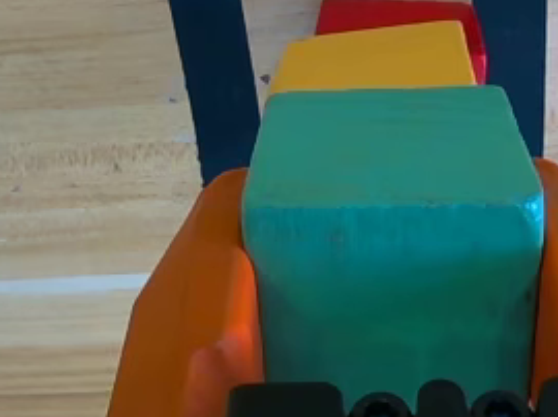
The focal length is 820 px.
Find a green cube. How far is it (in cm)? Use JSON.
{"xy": [389, 236], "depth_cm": 11.1}
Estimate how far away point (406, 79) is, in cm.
15.0
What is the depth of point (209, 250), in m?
0.114
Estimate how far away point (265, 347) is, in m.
0.121
